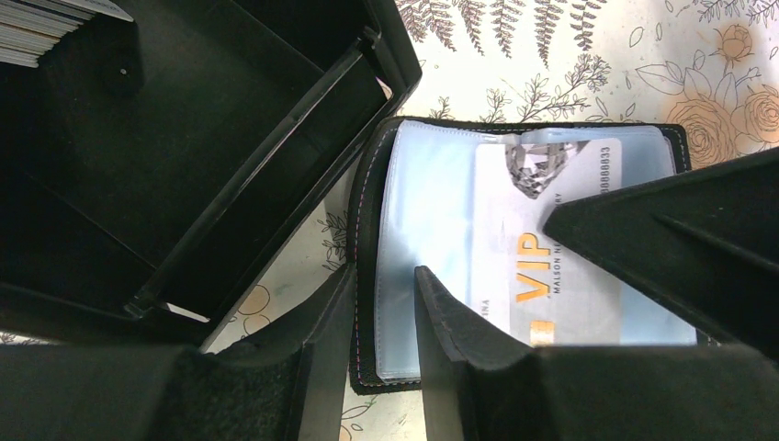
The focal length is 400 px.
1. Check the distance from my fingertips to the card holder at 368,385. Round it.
4 cm
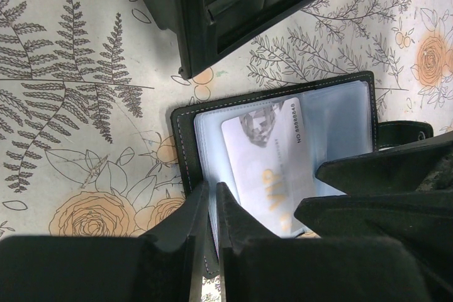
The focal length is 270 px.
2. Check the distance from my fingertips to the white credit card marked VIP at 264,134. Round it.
4 cm
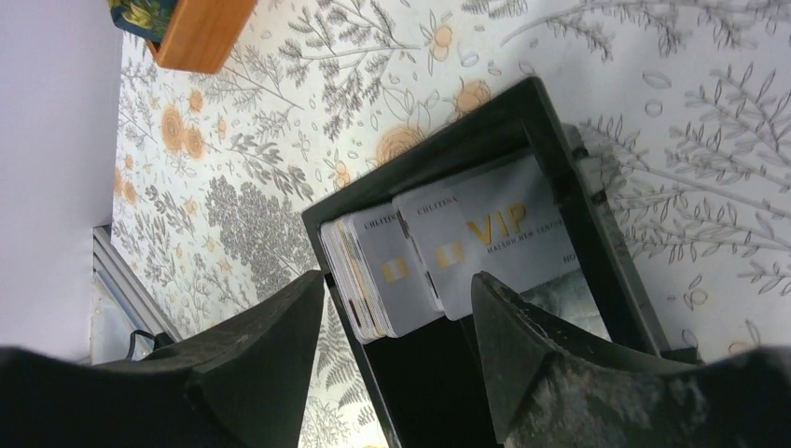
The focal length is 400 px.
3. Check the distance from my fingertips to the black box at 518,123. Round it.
7 cm
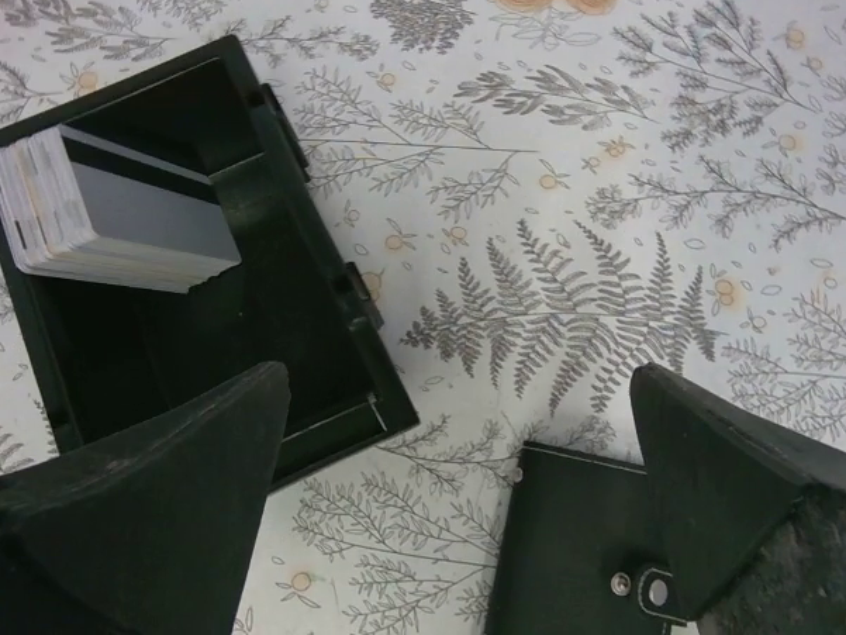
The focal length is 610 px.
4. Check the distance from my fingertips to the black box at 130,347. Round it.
21 cm
